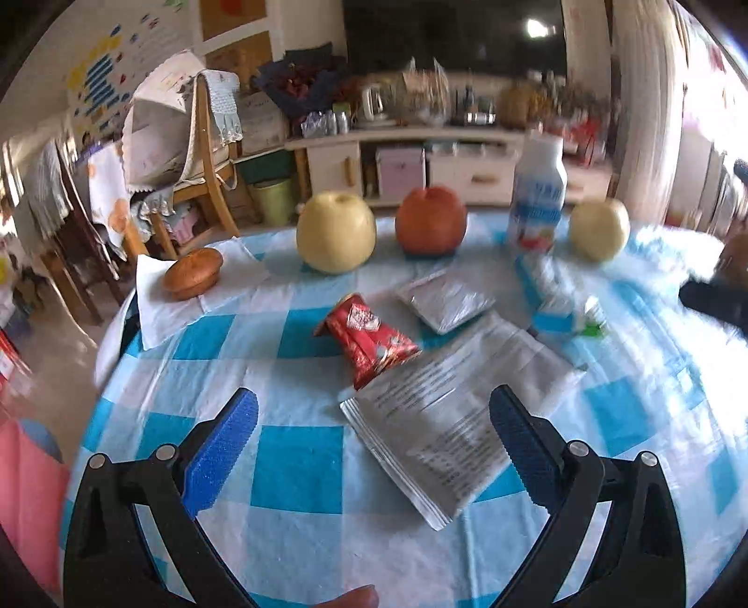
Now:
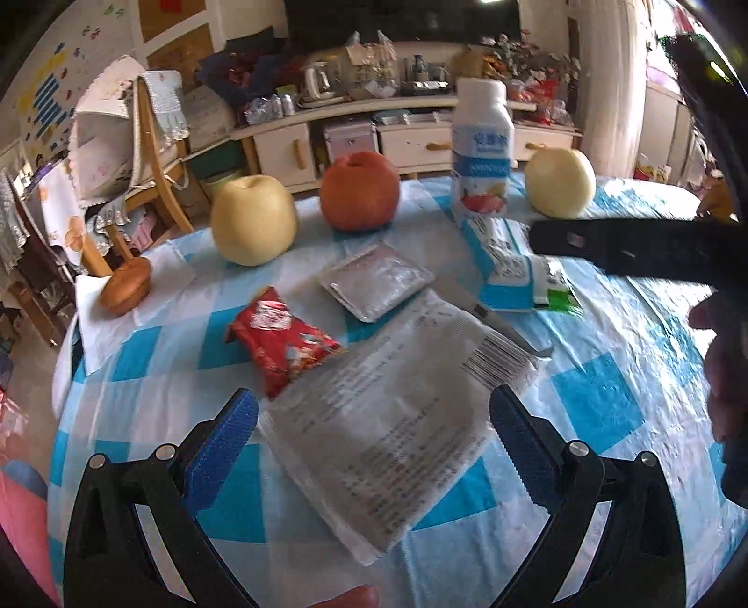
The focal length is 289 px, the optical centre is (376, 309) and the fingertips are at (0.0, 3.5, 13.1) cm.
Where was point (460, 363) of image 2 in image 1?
[516, 370]
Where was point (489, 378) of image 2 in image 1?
[538, 384]
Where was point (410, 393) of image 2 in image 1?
[478, 390]
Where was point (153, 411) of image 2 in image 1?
[225, 391]
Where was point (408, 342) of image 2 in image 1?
[476, 351]
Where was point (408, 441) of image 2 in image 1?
[476, 427]
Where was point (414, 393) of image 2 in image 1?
[481, 390]
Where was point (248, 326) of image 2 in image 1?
[343, 323]
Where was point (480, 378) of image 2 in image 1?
[531, 384]
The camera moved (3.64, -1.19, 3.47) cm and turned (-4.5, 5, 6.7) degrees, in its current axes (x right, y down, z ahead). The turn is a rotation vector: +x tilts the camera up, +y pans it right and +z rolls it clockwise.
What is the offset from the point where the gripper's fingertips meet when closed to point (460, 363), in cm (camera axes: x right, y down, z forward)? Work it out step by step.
In image 1: (516, 370)
Lens distortion: too large to triangulate
Depth by eye ≈ 14.2 cm
Right of the camera ≈ 4.3 cm
Down from the camera ≈ 2.8 cm
Offset = (right, down, depth) - fingertips = (4.3, 2.8, 14.2) - (0.0, 3.5, 13.1) = (4.3, -0.7, 1.1) cm
If I closed now, would that point be between the fingertips? maybe
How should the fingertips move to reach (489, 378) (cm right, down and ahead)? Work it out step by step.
In image 1: (538, 384)
Lens distortion: too large to triangulate
Depth by eye ≈ 13.3 cm
Right of the camera ≈ 5.6 cm
Down from the camera ≈ 3.5 cm
Offset = (right, down, depth) - fingertips = (5.6, 3.5, 13.3) - (0.0, 3.5, 13.1) = (5.6, 0.0, 0.2) cm
If I closed now, would that point be between the fingertips? no
